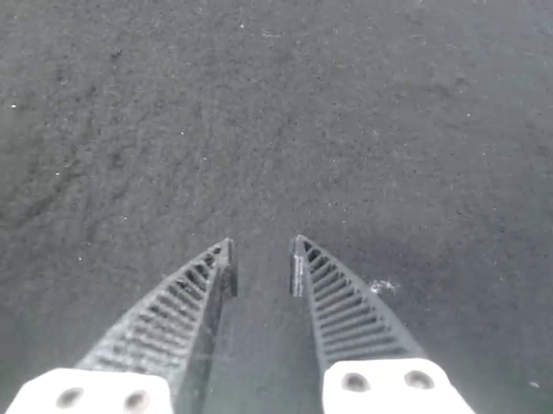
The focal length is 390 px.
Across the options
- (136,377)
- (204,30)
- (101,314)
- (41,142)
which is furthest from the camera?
(204,30)

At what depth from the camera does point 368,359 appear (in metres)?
0.086

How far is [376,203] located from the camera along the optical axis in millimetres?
176

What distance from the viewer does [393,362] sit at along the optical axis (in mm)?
81

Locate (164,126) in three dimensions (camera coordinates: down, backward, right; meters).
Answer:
(-0.036, -0.191, -0.052)

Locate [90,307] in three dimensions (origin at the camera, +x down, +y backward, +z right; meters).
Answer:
(0.044, -0.164, -0.075)

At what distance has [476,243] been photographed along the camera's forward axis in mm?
170

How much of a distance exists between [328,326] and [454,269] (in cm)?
9.4

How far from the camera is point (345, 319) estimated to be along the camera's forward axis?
98 millimetres

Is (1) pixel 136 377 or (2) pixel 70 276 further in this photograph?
(2) pixel 70 276

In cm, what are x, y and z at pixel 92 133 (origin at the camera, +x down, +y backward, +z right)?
(-3.3, -19.1, -8.7)

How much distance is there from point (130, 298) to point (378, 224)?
0.363 ft

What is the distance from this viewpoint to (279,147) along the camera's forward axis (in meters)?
0.187

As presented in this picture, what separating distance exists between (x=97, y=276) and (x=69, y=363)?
0.035 m

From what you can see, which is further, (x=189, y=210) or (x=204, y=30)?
(x=204, y=30)

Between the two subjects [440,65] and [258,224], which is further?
[440,65]

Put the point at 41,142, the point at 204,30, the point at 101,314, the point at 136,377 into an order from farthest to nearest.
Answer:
the point at 204,30
the point at 41,142
the point at 101,314
the point at 136,377

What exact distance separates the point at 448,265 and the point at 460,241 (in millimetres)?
12

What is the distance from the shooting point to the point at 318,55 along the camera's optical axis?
20.4cm

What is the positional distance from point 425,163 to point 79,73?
0.583ft

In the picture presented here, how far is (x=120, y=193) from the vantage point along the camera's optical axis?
0.592 feet

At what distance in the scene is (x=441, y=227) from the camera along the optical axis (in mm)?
172

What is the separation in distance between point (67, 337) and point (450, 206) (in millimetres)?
172
